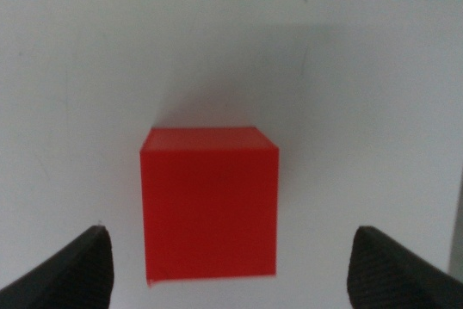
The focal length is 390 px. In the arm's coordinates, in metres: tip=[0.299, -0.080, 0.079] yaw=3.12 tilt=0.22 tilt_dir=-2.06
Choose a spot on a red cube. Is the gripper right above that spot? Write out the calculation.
Red cube: at (209, 201)
Where the gripper would land: (220, 237)
Error right in the image ~ -0.004 m
Error up in the image ~ 0.013 m
Image right, in the arm's axes = (cos(yaw), sin(yaw)) = (cos(3.12), sin(3.12)) = (-1.000, 0.022)
Image up, in the arm's axes = (-sin(yaw), cos(yaw)) = (-0.022, -1.000)
Move = error right * image right + error up * image up = -0.004 * (-1.000, 0.022) + 0.013 * (-0.022, -1.000) = (0.004, -0.013) m
Goal = tip + move = (0.299, -0.080) + (0.004, -0.013) = (0.303, -0.093) m
Distance to move = sqrt(0.004**2 + (-0.013)**2) = 0.014 m
Lined up (within 0.02 m)? 0.014 < 0.02, so yes
